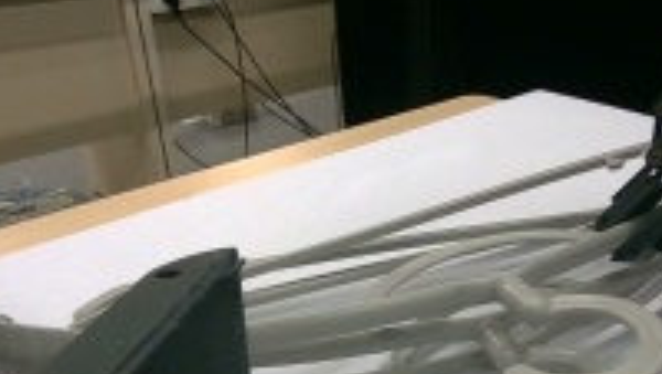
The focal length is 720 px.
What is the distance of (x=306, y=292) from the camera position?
0.380 m

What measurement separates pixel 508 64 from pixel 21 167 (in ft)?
5.459

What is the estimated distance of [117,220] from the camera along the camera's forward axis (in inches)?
21.95

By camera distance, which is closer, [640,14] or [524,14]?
[640,14]

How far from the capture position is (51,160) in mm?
2488

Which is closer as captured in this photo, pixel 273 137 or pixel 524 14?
pixel 524 14

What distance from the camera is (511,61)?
4.688 ft

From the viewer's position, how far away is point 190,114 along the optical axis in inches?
72.39

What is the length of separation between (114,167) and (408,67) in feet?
2.874

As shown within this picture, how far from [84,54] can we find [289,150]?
113.1 cm

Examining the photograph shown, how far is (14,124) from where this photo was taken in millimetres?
1638

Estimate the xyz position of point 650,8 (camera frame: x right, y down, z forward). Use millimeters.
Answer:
(522, -296, 1127)

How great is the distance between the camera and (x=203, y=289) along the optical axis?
89 mm

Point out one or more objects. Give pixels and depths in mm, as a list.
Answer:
- hooks (584, 352): 308 mm

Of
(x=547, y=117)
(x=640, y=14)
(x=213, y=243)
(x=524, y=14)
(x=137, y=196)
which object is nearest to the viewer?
(x=213, y=243)

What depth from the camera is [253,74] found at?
1.891m

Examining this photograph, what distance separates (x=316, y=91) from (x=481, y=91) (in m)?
0.606

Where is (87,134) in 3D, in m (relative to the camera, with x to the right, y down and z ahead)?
(-0.528, -0.114, 1.723)
